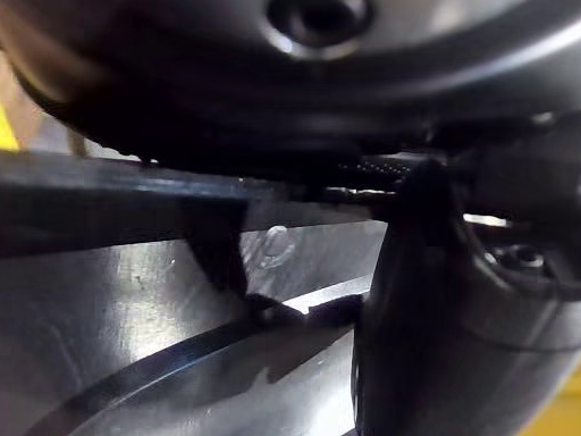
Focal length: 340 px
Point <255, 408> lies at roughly 10 centimetres from the camera.
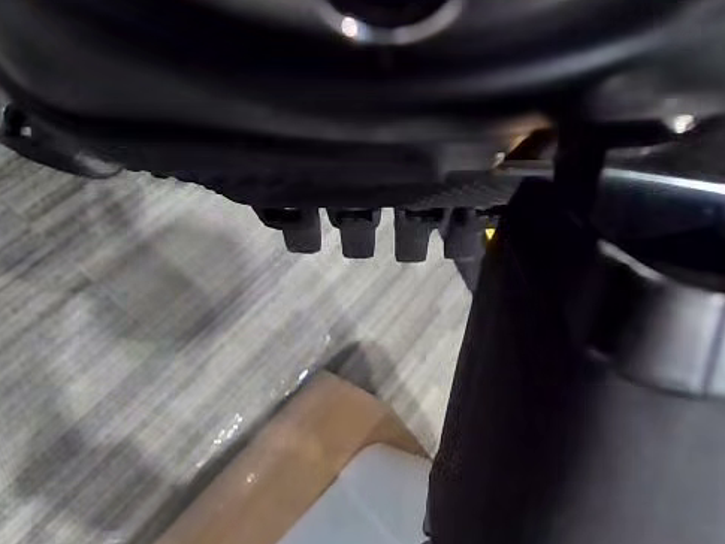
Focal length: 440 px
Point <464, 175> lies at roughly 6 centimetres from the camera.
